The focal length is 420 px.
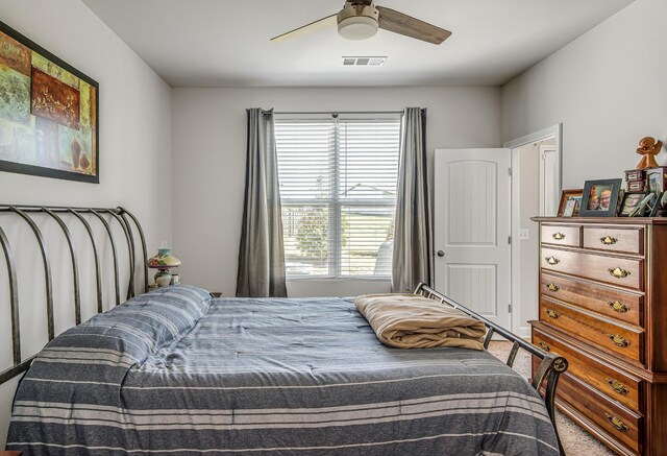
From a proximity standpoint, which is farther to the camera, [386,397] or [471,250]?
[471,250]

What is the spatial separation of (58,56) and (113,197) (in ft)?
3.39

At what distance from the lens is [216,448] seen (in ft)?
5.18

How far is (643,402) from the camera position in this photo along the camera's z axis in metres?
2.13

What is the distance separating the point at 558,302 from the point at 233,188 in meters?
3.22

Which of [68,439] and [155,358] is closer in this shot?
[68,439]

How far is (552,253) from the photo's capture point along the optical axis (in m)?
2.92

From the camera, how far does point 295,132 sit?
454 cm

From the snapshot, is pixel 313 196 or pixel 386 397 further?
pixel 313 196

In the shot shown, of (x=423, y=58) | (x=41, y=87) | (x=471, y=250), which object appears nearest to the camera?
(x=41, y=87)

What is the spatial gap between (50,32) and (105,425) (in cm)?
214

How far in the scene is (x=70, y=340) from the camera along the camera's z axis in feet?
5.77

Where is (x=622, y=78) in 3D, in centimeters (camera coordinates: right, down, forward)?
(193, -100, 280)

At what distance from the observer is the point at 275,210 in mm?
4418

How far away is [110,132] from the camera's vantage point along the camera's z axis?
3.12 meters

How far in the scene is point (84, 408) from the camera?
1.61 m

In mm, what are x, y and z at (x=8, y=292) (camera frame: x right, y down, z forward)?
(-1566, 312, 2023)

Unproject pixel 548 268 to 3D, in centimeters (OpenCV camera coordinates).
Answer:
(152, 29, 296)

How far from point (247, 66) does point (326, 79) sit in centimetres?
83

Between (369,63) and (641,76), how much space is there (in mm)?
2053

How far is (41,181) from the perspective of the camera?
2.29m

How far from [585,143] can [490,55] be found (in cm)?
112

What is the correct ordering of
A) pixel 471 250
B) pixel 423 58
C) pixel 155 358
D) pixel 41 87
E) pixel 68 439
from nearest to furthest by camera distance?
pixel 68 439 → pixel 155 358 → pixel 41 87 → pixel 423 58 → pixel 471 250
